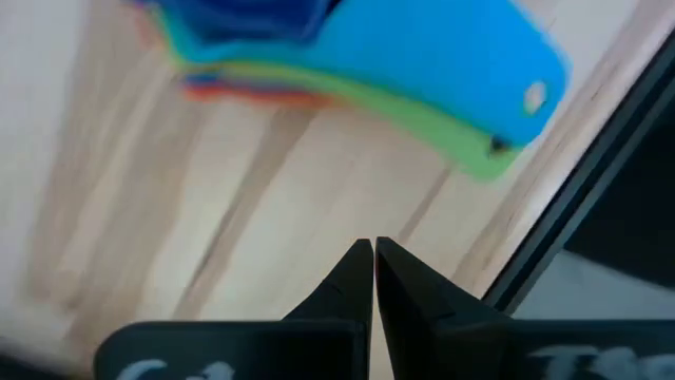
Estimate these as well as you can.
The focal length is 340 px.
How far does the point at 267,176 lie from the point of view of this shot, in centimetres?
roughly 17.7 centimetres

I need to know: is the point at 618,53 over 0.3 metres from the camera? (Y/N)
N

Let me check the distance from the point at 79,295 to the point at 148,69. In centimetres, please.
roughly 13.4 centimetres

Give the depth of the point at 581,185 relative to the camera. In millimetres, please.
roughly 184 millimetres

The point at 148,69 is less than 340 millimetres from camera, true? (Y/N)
Y

